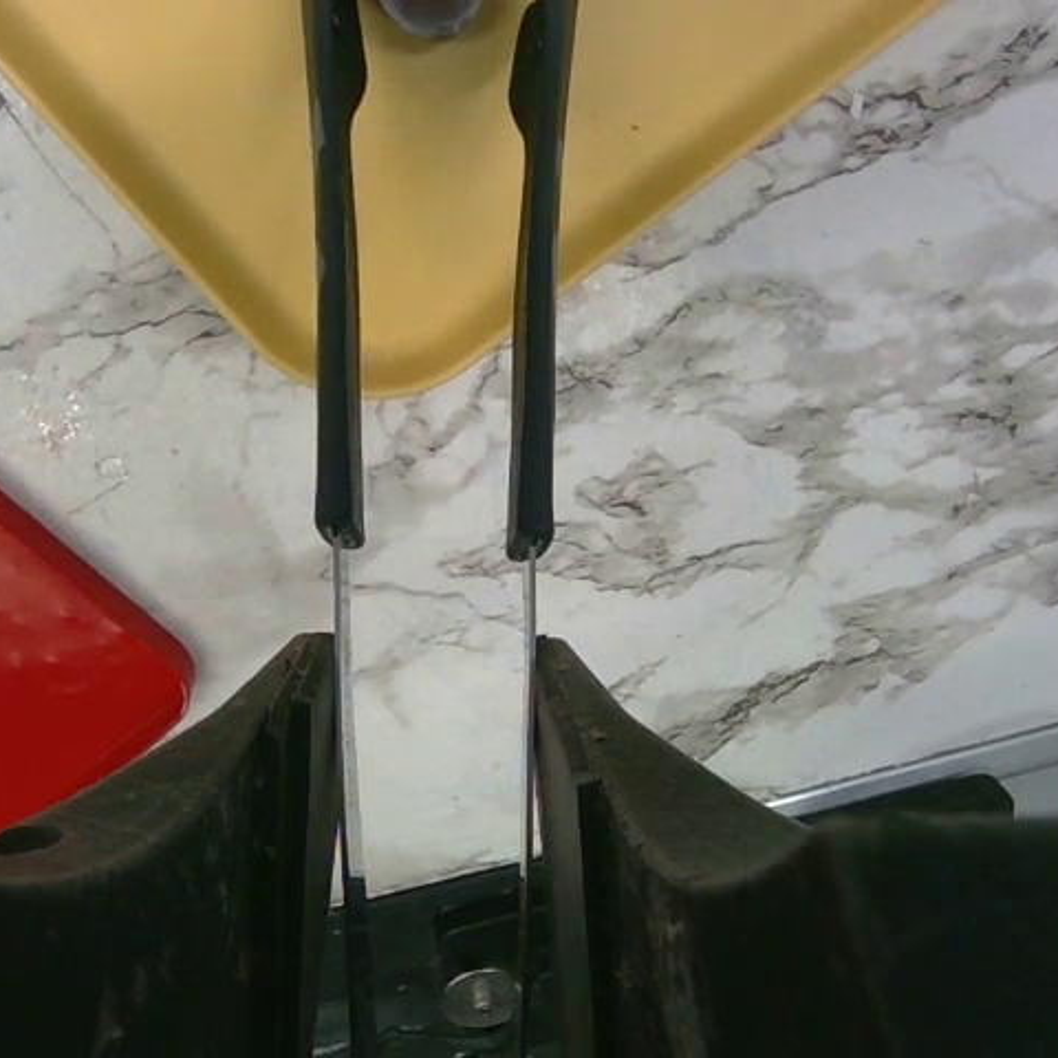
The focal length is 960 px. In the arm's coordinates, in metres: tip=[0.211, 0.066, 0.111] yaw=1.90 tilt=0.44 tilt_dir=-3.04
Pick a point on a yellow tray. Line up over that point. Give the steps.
Yellow tray: pixel (164, 78)
Where the gripper would land: (406, 439)
Gap right in the picture ≈ -0.046 m
Gap up in the picture ≈ 0.084 m
Picture right, in the arm's axes = (cos(yaw), sin(yaw)) = (cos(1.90), sin(1.90)) = (-0.323, 0.946)
Picture up, in the arm's axes = (-sin(yaw), cos(yaw)) = (-0.946, -0.323)
Move = gap right × picture right + gap up × picture up = -0.046 × (-0.323, 0.946) + 0.084 × (-0.946, -0.323) = (-0.065, -0.071) m
Goal = tip + move = (0.211, 0.066) + (-0.065, -0.071) = (0.146, -0.005) m
Distance to move = √((-0.065)² + (-0.071)²) = 0.096 m
Lined up to begin with (within 0.02 m)? 0.096 ≥ 0.02, so no
